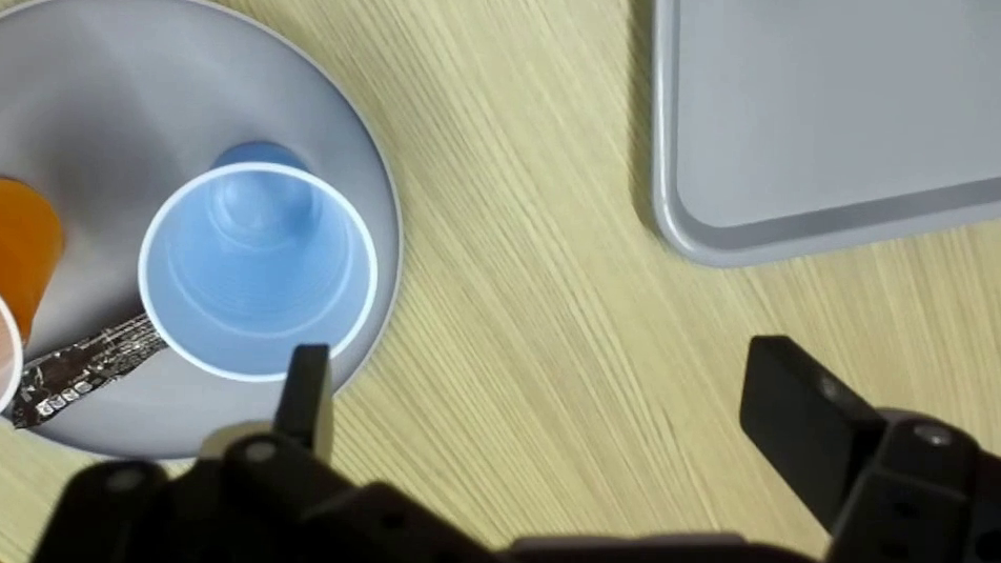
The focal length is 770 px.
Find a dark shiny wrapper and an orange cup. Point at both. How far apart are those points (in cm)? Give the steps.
Dark shiny wrapper: pixel (96, 363), depth ≈ 41.0 cm
Orange cup: pixel (9, 234), depth ≈ 33.7 cm
Difference across the image ≈ 6.5 cm
Depth difference = 41.0 − 33.7 = 7.3 cm
Straight-line distance = √(difference across the image² + depth difference²) = √(6.5² + 7.3²) = 9.8 cm
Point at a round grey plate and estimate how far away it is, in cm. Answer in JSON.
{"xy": [93, 40], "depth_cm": 36.5}
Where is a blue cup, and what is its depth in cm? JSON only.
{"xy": [259, 261], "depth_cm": 40.2}
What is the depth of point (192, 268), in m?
0.35
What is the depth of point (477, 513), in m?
0.53
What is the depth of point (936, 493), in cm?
9.2
